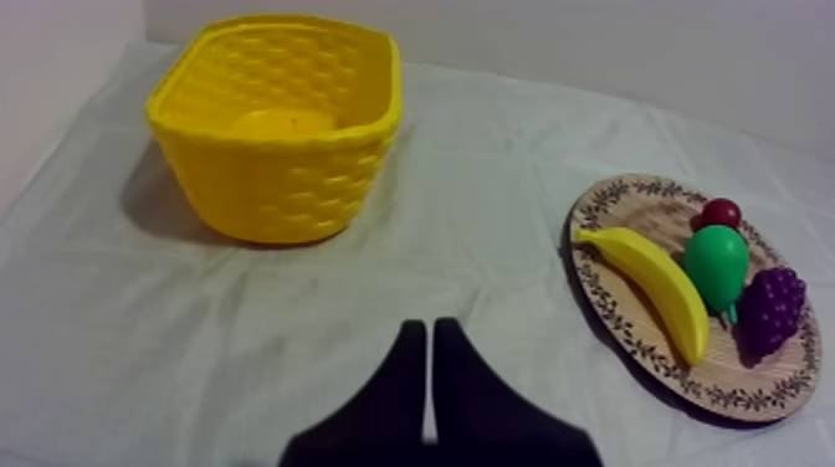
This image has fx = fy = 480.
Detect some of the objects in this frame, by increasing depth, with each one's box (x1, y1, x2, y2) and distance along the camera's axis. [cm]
purple grape bunch: [738, 267, 806, 359], 35.7 cm
yellow banana: [574, 227, 708, 365], 36.1 cm
green toy fruit: [685, 225, 749, 324], 38.7 cm
red toy fruit: [700, 199, 742, 230], 46.3 cm
yellow basket: [147, 16, 401, 243], 48.9 cm
round patterned plate: [569, 175, 821, 421], 50.2 cm

